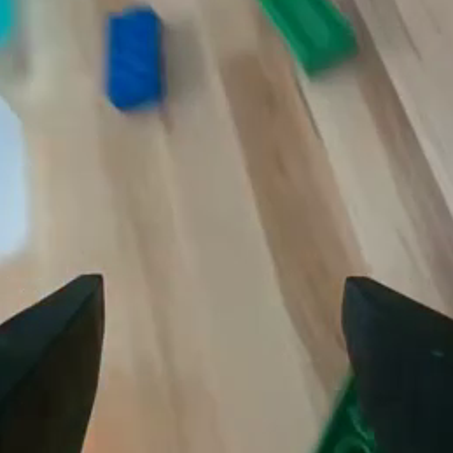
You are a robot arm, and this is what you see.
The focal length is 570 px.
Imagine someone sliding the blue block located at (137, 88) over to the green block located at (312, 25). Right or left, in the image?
Right.
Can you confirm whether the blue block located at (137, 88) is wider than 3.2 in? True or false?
False.
